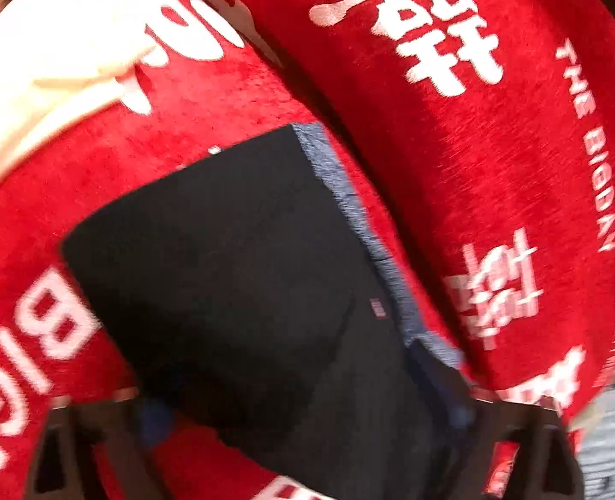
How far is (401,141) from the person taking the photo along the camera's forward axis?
203 millimetres

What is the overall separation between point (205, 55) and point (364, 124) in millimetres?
159

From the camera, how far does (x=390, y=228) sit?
26.9 centimetres

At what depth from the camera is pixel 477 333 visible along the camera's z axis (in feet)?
0.958

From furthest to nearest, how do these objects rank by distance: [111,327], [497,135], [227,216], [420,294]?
[420,294] > [497,135] > [227,216] > [111,327]

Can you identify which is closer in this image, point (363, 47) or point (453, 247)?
point (363, 47)

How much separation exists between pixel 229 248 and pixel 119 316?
6.2 cm

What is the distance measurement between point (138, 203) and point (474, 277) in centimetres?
31.1

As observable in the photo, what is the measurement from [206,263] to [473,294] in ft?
0.946

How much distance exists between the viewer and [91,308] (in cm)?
8.7

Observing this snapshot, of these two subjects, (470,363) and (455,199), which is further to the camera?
(470,363)

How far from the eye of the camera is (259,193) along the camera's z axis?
14.7 cm

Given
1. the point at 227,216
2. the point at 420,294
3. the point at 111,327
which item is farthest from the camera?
the point at 420,294

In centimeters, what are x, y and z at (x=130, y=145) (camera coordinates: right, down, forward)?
(-10.1, -6.2, 11.9)

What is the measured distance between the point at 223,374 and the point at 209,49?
262 millimetres

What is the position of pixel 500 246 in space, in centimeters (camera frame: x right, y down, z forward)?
(21.4, -0.7, 23.7)

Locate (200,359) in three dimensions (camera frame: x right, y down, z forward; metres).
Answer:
(-0.047, 0.048, 0.102)

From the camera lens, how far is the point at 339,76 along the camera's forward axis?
185 mm

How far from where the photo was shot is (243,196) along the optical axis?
0.454 feet

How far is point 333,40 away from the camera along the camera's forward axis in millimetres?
161

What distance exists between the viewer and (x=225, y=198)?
130 millimetres

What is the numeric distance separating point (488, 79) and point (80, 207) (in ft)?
1.016

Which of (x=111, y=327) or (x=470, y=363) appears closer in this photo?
(x=111, y=327)
